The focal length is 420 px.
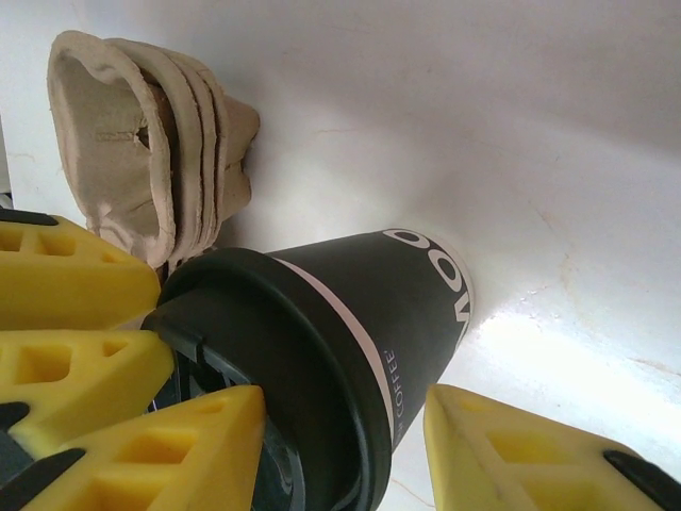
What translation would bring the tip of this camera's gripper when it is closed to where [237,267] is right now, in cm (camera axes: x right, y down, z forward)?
(-2.7, -3.1, 1.1)

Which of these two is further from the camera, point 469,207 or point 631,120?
point 469,207

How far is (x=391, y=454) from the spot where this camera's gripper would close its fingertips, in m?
0.019

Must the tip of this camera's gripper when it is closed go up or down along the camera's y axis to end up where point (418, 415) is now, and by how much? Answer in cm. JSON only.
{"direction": "down", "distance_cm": 5.1}

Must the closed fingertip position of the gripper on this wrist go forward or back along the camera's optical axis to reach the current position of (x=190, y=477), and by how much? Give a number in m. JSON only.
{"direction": "back", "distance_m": 0.037}

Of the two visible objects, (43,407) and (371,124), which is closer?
(43,407)

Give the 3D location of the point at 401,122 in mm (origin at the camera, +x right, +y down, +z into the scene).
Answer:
(28, -59, 186)

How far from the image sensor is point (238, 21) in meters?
0.228

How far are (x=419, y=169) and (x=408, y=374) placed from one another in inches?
4.07

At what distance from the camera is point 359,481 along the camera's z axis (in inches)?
3.89

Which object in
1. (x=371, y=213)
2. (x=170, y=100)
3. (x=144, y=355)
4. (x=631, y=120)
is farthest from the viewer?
(x=371, y=213)

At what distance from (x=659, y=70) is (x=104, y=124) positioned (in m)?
0.251

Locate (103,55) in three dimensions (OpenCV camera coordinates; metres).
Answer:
(-0.099, -0.084, 0.175)

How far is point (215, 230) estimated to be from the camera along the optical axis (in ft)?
0.707

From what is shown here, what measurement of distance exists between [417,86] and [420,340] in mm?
111

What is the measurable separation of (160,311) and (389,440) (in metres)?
0.066

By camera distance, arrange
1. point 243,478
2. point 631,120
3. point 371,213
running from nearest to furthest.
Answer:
point 243,478
point 631,120
point 371,213

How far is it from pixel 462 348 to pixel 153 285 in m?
0.137

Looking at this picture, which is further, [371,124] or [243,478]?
[371,124]

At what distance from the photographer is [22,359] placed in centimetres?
9.1

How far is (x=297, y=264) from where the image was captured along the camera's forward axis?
113mm

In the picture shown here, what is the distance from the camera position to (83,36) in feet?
0.598

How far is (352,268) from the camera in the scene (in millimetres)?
126

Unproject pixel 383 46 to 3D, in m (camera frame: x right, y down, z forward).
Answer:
(0.020, -0.091, 0.182)

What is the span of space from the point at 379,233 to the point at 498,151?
57mm

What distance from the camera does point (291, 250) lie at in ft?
0.416

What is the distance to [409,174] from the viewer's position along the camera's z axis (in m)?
0.190
